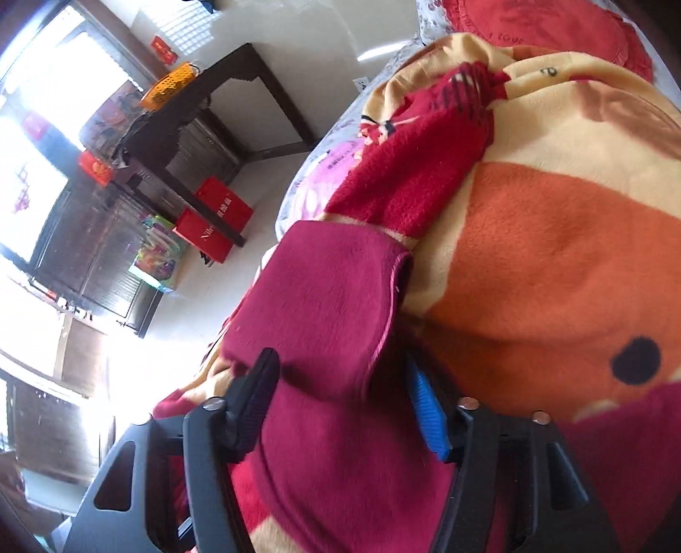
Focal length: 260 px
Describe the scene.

A gripper with dark jaws is held over a bed, where maroon cloth lies on a colorful blanket. Beyond the bed are a dark table, some red and multicolored items on the tiled floor, and bright windows. The view is tilted.

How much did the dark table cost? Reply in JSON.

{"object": "dark table", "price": null, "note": "can't tell from the photo"}

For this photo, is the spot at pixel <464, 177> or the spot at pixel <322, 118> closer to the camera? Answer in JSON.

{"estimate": "spot at pixel <464, 177>"}

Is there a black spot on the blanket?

Yes, on the orange part.

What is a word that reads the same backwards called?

A palindrome.

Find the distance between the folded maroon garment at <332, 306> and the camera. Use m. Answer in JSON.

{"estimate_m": 0.12}

